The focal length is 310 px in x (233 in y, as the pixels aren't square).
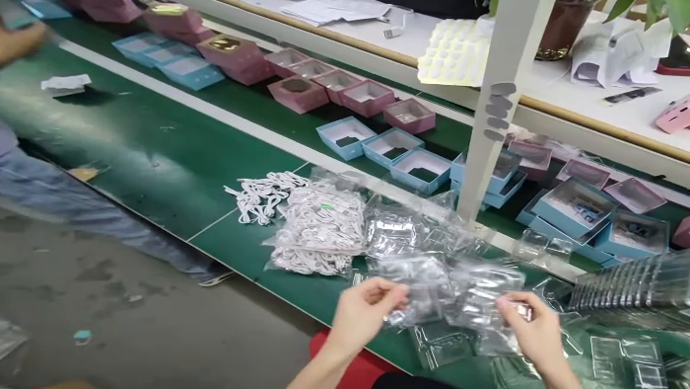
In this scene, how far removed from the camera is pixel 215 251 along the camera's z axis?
895mm

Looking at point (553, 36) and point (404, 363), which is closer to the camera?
point (553, 36)

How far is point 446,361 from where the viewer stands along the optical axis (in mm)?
527

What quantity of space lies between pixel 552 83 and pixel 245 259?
80.5 cm

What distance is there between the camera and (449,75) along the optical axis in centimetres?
42.7

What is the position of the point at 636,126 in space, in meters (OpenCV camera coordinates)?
(0.347, -0.117, 0.300)

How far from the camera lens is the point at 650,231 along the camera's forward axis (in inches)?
20.99

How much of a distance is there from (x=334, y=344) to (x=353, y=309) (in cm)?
4.9

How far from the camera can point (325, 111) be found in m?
1.299

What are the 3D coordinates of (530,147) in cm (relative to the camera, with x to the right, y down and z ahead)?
(54.2, -19.4, 82.9)

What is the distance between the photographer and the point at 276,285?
2.570 ft

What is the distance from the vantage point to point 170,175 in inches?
43.40

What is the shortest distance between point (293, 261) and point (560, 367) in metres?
0.600

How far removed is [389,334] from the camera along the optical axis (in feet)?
2.072

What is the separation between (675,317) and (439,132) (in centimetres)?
88.9

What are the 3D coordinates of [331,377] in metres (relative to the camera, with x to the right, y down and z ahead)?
(-0.015, 0.250, 0.320)

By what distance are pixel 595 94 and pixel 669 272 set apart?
0.339m

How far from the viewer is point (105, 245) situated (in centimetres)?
239.6

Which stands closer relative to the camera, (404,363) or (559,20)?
(559,20)

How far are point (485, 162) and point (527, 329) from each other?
0.332 metres
